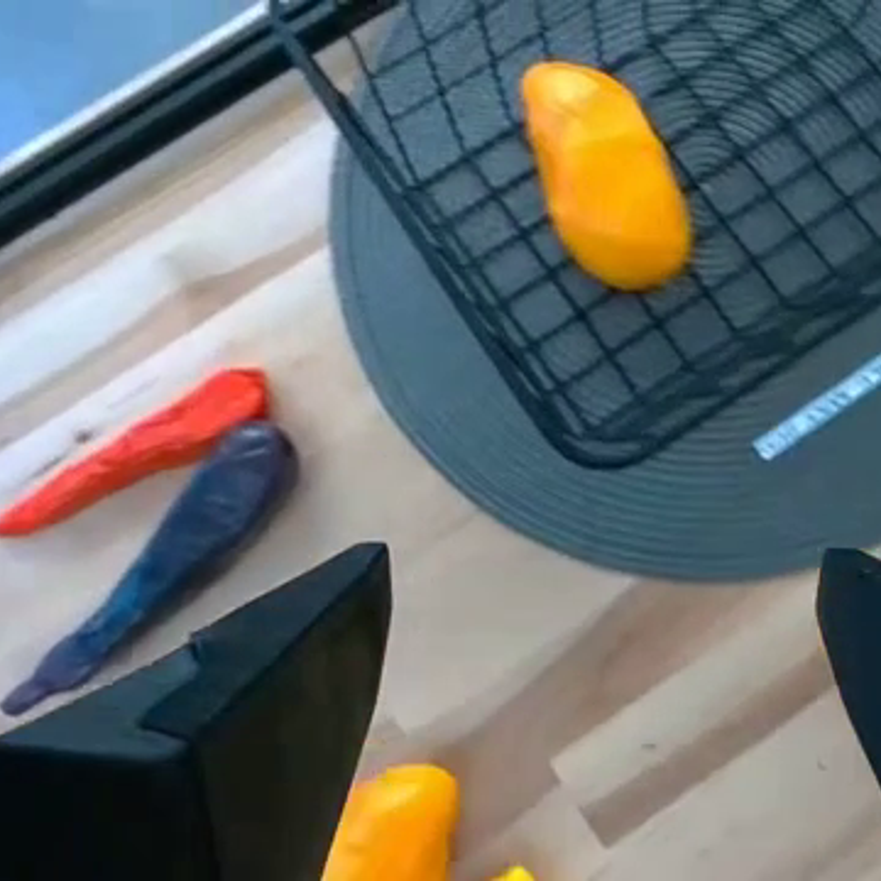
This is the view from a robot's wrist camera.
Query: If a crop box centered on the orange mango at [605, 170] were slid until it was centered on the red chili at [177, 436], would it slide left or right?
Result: left
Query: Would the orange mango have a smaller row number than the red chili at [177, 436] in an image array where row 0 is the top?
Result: yes
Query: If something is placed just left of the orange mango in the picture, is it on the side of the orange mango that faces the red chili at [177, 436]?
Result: yes
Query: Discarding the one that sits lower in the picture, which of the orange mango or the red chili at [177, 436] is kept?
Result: the orange mango
